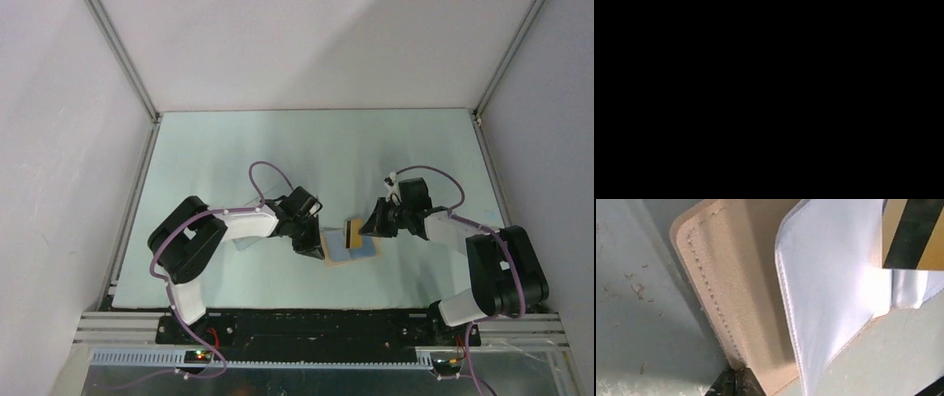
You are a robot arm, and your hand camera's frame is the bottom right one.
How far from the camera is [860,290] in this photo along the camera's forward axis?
15.4 cm

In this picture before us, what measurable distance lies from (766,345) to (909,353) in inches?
5.07

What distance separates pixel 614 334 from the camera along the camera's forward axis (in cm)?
10.6

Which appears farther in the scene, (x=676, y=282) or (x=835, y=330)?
(x=835, y=330)

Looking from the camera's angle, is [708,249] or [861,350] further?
[861,350]

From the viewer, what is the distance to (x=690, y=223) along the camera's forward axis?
0.322 ft

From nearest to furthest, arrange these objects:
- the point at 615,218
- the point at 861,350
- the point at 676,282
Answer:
the point at 615,218 < the point at 676,282 < the point at 861,350

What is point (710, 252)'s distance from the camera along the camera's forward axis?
10.7 cm

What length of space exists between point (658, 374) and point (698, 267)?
0.040 m

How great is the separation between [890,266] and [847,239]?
0.030 metres

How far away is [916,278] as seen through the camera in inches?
6.65

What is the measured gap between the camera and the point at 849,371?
0.687ft

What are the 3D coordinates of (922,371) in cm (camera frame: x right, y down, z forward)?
(10.1, 4.9, 27.6)

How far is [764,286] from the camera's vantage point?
12.8 centimetres

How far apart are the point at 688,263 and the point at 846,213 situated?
50mm

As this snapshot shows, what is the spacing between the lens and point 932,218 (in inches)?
5.53

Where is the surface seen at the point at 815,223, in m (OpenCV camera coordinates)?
(0.012, -0.021, 0.116)

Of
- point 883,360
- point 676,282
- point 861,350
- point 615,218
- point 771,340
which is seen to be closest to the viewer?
point 615,218

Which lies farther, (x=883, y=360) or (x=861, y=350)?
(x=883, y=360)

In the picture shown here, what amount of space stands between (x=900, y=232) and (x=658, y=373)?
0.093m

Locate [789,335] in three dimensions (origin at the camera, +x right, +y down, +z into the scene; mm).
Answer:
(7, 14, 152)

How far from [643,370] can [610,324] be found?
0.023m

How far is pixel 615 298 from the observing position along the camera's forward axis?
0.100 meters
